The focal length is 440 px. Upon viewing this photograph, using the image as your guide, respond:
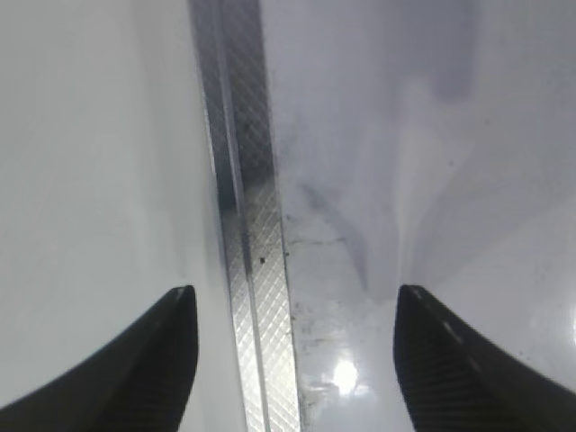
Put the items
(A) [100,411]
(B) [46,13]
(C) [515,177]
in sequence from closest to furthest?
(A) [100,411], (B) [46,13], (C) [515,177]

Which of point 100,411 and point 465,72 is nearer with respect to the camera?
point 100,411

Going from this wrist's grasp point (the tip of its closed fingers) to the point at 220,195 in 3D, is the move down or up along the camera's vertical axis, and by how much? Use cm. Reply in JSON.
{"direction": "up", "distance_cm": 3.3}

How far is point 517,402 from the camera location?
67 millimetres

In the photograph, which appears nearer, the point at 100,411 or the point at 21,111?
the point at 100,411

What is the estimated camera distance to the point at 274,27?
0.366ft

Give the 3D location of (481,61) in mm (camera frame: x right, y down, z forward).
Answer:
(52, -37, 119)

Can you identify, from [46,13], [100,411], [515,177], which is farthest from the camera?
[515,177]

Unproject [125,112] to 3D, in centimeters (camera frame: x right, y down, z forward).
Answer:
(-4.2, -2.3, 11.6)

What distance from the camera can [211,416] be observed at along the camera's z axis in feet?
0.476

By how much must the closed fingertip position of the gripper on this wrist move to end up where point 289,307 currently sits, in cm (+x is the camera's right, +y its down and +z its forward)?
(-0.2, 0.0, 1.3)

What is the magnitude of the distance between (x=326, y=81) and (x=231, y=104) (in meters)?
0.025

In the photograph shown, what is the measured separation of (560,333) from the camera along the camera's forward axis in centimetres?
14.6

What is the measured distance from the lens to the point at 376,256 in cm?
13.1

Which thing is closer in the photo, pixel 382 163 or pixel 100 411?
pixel 100 411

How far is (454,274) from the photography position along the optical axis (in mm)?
136

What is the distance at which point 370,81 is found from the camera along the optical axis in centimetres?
11.7

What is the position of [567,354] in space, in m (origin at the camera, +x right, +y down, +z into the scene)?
(0.093, 0.051, 0.149)

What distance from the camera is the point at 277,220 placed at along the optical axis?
12.5 cm

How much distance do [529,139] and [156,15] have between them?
0.348 feet

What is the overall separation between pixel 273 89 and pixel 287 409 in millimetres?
101

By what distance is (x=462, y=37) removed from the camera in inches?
4.59

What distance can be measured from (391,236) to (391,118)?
0.112ft

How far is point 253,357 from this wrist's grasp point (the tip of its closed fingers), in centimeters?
2.7

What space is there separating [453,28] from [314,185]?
0.054 m

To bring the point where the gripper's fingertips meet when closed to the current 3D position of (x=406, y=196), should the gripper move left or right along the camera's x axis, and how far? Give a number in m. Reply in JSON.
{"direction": "right", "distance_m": 0.032}

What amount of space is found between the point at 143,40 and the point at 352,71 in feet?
0.176
